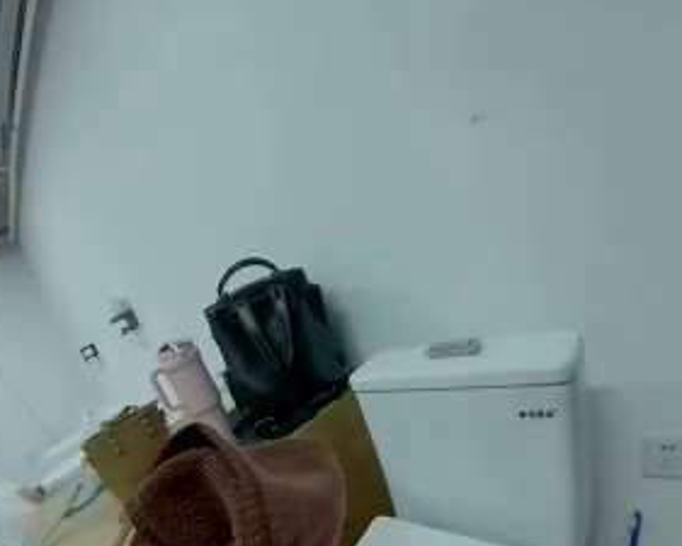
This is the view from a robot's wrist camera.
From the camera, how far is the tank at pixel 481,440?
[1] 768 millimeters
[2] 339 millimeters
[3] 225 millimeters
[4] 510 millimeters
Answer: 4
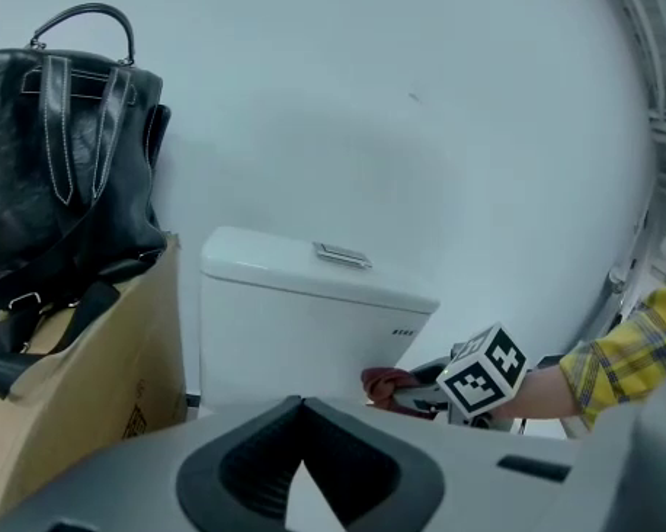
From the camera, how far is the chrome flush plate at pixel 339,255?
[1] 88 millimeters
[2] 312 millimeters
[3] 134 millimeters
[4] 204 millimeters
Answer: 2
